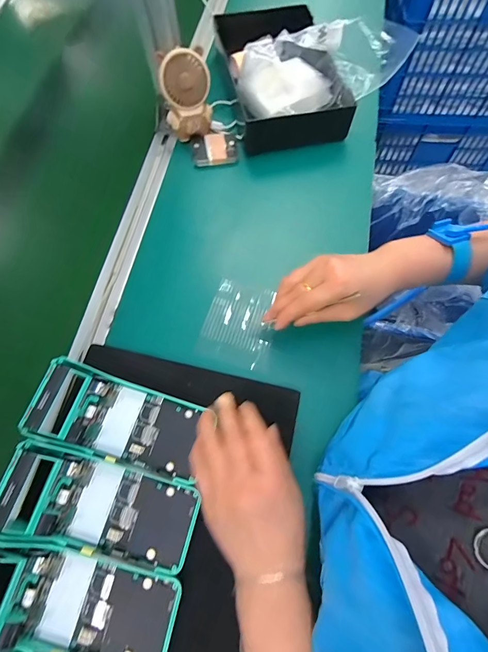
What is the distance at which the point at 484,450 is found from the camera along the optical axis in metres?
0.182

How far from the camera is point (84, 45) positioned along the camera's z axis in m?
0.591

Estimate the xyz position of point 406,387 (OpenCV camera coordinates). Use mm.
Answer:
(121, 45, 262)

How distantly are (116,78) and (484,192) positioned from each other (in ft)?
2.324

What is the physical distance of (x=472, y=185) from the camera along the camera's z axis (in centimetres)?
66.8

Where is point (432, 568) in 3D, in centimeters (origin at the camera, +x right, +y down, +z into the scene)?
(10.2, 13.1, 19.1)

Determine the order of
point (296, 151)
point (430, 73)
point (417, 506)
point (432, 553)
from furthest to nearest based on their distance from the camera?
point (430, 73), point (296, 151), point (417, 506), point (432, 553)

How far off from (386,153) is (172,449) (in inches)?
45.62

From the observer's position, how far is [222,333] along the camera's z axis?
435 millimetres

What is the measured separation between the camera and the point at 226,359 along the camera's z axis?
16.34 inches

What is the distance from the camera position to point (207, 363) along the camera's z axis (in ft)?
1.349

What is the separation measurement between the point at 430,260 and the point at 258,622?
35.1cm

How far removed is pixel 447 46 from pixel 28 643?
127.6 cm

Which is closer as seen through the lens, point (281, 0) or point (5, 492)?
point (5, 492)

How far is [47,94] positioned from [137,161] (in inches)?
7.15

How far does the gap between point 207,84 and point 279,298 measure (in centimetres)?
33.3

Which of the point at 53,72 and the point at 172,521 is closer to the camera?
the point at 172,521

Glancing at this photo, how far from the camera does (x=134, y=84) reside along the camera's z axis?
0.660 m

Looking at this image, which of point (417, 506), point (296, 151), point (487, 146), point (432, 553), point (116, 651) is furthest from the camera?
point (487, 146)

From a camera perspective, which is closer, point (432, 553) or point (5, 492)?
point (432, 553)

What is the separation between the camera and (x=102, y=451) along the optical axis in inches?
14.09

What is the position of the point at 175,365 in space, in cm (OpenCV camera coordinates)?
(-7.8, 4.5, 40.4)

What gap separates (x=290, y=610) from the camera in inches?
10.07
